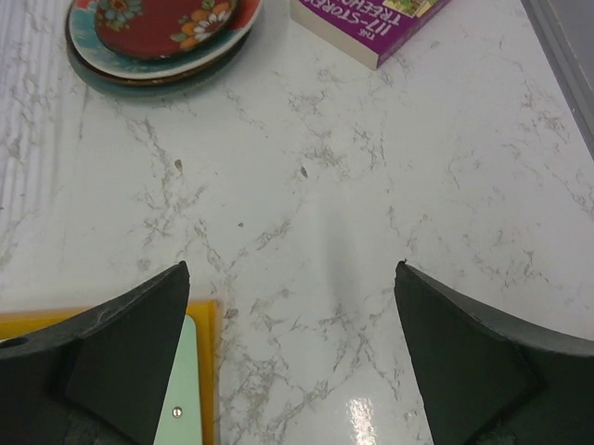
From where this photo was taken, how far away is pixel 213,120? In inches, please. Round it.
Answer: The camera is 15 in from pixel 213,120.
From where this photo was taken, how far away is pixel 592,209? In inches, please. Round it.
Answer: The camera is 13 in from pixel 592,209.
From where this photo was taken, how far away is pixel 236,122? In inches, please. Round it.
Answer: The camera is 15 in from pixel 236,122.
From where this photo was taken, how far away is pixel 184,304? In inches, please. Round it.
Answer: The camera is 6 in from pixel 184,304.
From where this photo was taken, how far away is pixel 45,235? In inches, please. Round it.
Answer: The camera is 14 in from pixel 45,235.
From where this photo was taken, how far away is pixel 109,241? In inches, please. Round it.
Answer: The camera is 14 in from pixel 109,241.
